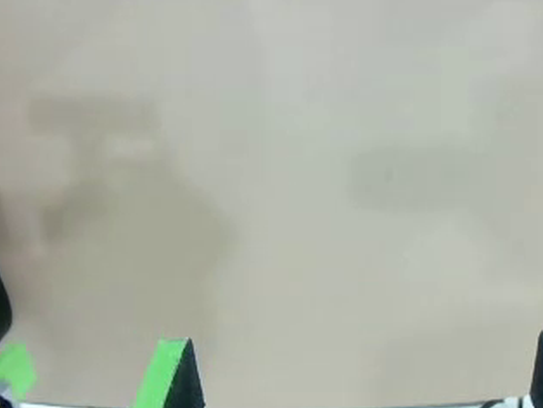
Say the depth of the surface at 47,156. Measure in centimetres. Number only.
37.3

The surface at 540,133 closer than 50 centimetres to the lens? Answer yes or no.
Yes

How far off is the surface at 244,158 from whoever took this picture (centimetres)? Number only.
35.1

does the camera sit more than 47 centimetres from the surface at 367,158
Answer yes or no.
No

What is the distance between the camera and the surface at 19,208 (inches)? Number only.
15.2

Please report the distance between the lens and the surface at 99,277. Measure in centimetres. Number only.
39.0

